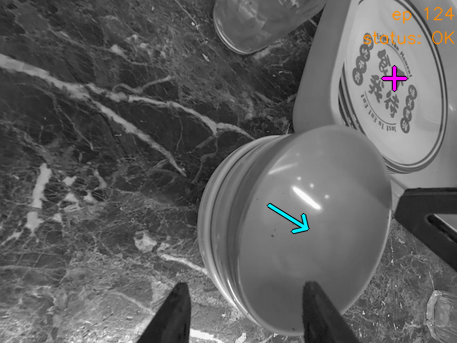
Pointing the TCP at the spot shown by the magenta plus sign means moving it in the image up.
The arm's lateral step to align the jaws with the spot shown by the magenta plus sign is 19.0 centimetres right.
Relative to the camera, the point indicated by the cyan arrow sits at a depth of 17.8 centimetres.
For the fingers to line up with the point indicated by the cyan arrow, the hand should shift 4.7 centimetres right.
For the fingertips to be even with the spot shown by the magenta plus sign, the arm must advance 24.5 centimetres.
